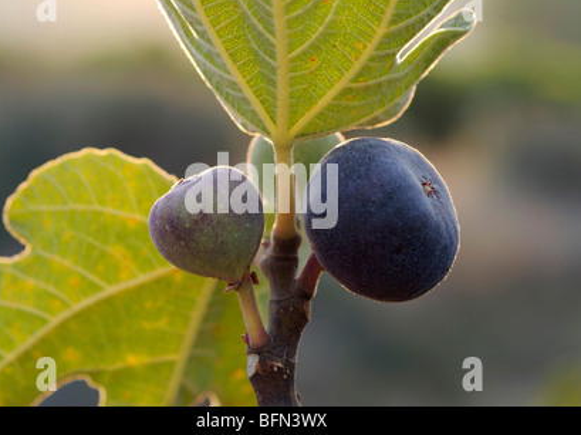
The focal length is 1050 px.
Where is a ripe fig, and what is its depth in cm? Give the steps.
Location: (384, 221)
Opposite edges: (353, 140), (414, 297)
Apparent size = √((414 − 353)² + (297 − 140)²) = 168 px
True size ≈ 4.5 cm
Depth = focal length × true size ÷ apparent size = 1050 × 4.5 ÷ 168 = 28.1 cm
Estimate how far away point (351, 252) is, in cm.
27.8
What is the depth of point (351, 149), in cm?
28.7
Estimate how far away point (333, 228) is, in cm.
27.9
